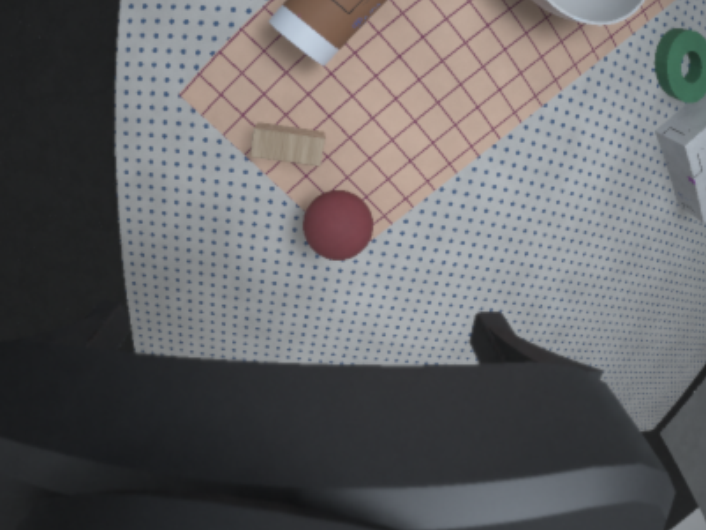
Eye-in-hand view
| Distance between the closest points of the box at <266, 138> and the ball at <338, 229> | 2.2 cm |
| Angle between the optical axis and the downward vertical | 32° |
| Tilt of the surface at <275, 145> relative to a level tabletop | 0° |
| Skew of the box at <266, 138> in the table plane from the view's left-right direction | 12° |
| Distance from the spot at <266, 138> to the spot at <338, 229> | 8.8 cm |
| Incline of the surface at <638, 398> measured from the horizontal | 0° |
